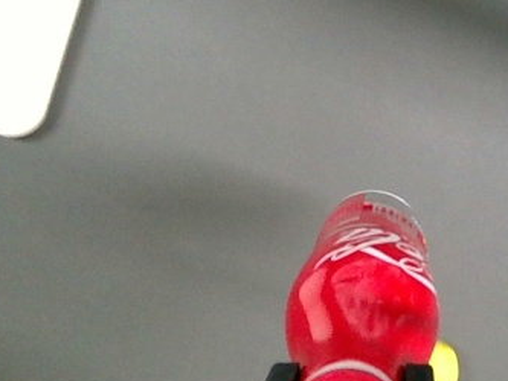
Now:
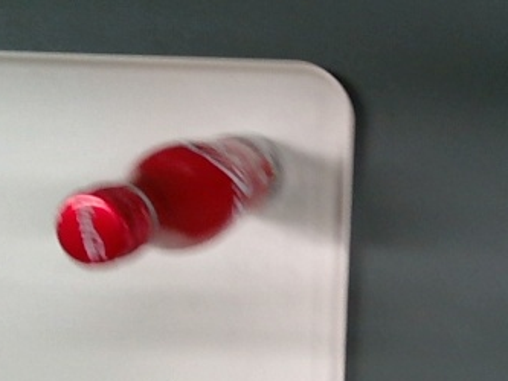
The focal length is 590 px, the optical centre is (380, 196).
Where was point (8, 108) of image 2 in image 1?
out of view
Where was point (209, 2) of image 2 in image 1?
out of view
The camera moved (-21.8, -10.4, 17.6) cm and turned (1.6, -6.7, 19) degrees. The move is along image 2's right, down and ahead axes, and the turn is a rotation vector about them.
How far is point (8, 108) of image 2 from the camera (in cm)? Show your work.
In image 1: out of view, so can't triangulate
Depth ≈ 38.3 cm
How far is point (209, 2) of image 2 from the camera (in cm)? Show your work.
In image 1: out of view, so can't triangulate
Depth ≈ 37.1 cm
